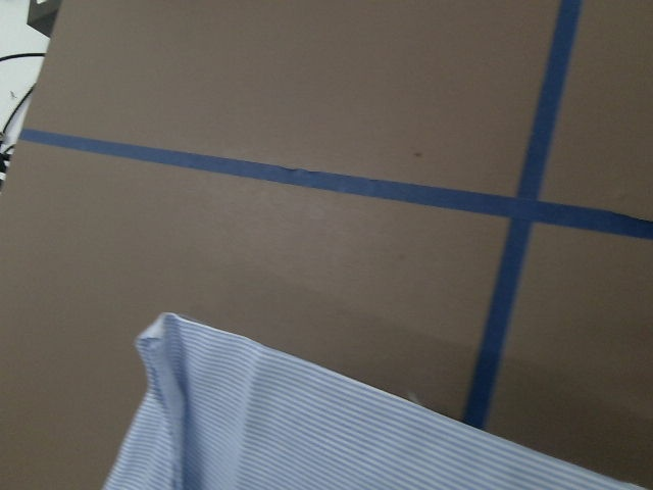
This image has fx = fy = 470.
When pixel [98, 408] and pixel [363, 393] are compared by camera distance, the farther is pixel [98, 408].
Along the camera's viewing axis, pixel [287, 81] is 292 mm out.
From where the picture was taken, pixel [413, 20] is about 264 mm away.
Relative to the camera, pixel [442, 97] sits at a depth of 249 mm.
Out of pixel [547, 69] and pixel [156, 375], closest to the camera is pixel [547, 69].
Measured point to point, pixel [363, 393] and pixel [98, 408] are 188 mm apart.
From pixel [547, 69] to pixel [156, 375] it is 270 mm.
